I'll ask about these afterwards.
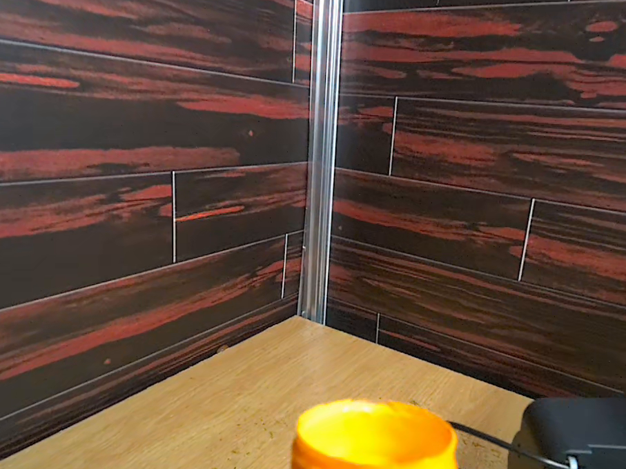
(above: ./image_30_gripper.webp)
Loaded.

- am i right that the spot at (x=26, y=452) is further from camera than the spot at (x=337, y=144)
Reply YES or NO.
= NO.
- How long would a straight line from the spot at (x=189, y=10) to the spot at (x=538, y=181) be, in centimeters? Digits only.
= 47.2
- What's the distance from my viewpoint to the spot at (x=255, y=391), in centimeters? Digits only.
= 60.6
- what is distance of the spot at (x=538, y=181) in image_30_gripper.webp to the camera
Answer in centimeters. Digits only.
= 59.6
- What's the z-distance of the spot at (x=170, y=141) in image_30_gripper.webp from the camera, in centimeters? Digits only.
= 57.8
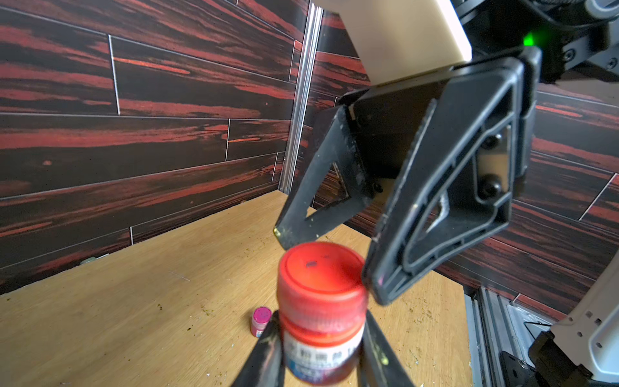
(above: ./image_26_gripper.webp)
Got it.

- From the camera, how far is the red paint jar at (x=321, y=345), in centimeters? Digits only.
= 6.8
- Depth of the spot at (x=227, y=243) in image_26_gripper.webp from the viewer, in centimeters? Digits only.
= 54.2
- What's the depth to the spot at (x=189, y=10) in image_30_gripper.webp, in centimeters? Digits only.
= 56.9
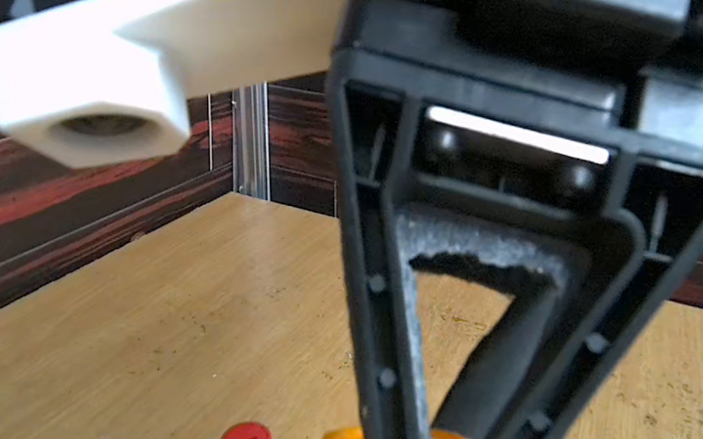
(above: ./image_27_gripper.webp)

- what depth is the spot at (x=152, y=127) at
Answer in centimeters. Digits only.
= 13.1
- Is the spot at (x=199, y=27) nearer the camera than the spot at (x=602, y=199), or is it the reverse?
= spot at (x=602, y=199)
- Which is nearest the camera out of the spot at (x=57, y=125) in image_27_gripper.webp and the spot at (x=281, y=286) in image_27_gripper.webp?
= spot at (x=57, y=125) in image_27_gripper.webp
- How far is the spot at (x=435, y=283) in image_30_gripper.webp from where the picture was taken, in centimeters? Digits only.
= 70.7
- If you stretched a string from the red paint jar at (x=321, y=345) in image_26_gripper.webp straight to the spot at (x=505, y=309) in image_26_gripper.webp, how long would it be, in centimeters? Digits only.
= 73.8
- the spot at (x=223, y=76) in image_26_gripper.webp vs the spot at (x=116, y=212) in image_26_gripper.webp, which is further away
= spot at (x=223, y=76) in image_26_gripper.webp
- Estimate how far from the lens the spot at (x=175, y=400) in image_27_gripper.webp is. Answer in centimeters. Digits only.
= 44.0
